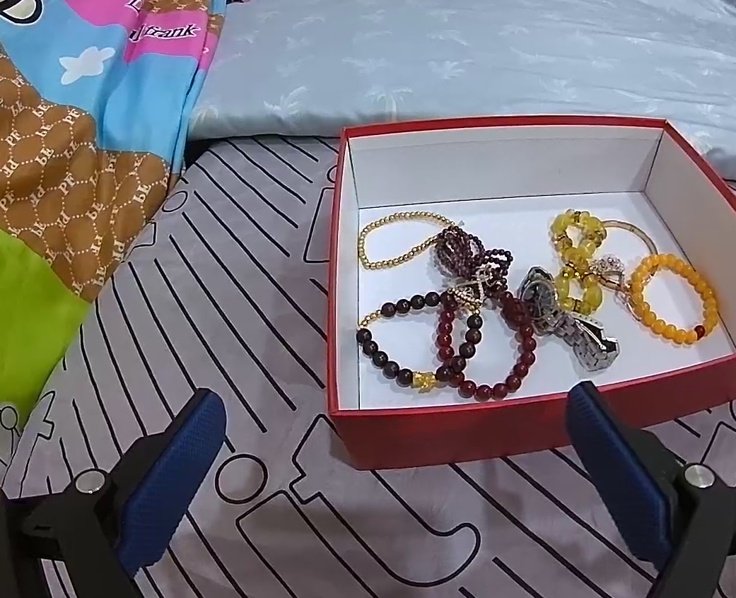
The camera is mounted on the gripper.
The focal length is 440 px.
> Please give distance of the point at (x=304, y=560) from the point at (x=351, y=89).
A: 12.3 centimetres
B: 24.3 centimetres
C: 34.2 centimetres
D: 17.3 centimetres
C
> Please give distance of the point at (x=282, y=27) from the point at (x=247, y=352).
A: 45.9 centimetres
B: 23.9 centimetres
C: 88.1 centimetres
A
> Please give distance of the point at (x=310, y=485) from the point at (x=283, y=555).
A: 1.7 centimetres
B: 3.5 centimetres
B
